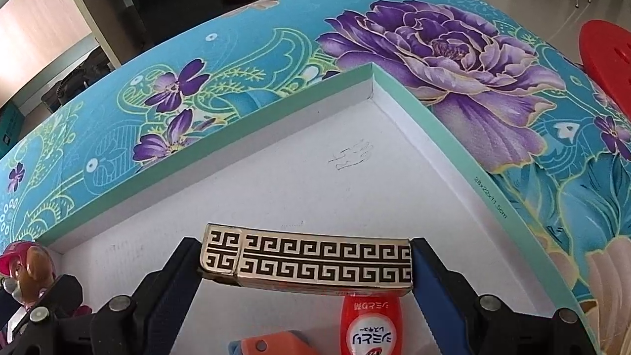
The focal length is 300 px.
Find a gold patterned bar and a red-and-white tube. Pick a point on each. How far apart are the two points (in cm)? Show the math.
Gold patterned bar: at (320, 264), depth ≈ 10.2 cm
Red-and-white tube: at (370, 320), depth ≈ 11.5 cm
Offset across the image ≈ 3.9 cm
Depth offset = 11.5 − 10.2 = 1.3 cm
Total distance = √(offset across the image² + depth offset²) = √(3.9² + 1.3²) = 4.1 cm
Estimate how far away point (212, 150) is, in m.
0.19
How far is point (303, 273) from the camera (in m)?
0.10
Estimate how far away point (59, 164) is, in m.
0.24
